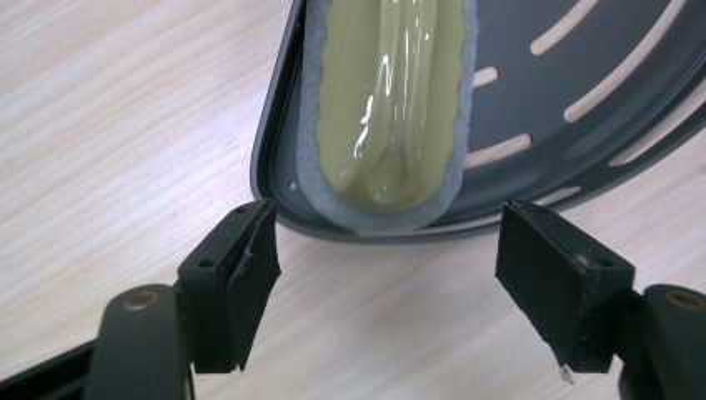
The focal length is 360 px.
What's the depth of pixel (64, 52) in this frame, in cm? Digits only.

17.7

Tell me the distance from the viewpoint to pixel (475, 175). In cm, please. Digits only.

19.4

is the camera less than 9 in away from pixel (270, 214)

Yes.

